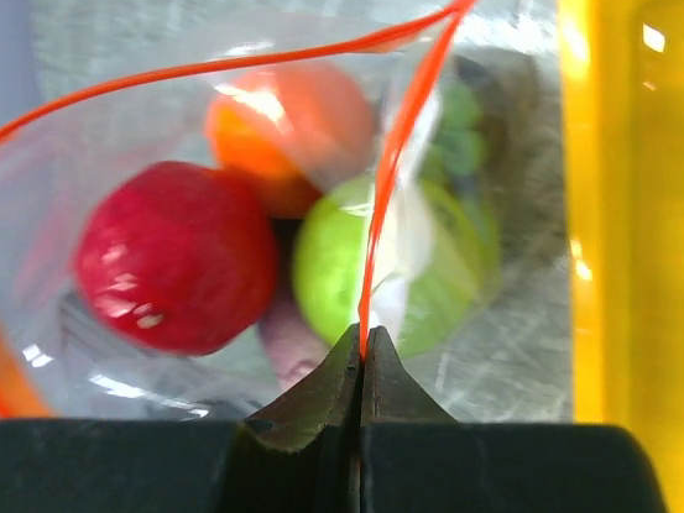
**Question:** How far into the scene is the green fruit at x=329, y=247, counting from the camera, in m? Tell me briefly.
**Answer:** The green fruit at x=329, y=247 is at a depth of 0.185 meters.

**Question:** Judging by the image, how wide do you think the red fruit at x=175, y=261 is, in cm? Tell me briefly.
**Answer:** The span of the red fruit at x=175, y=261 from edge to edge is 7.0 centimeters.

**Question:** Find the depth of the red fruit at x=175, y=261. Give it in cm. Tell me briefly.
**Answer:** Looking through the camera, the red fruit at x=175, y=261 is about 16.6 centimeters away.

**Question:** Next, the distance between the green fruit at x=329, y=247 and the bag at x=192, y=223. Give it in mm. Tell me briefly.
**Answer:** The straight-line distance between the green fruit at x=329, y=247 and the bag at x=192, y=223 is 50 millimeters.

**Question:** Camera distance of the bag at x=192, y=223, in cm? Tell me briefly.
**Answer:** Looking through the camera, the bag at x=192, y=223 is about 17.1 centimeters away.

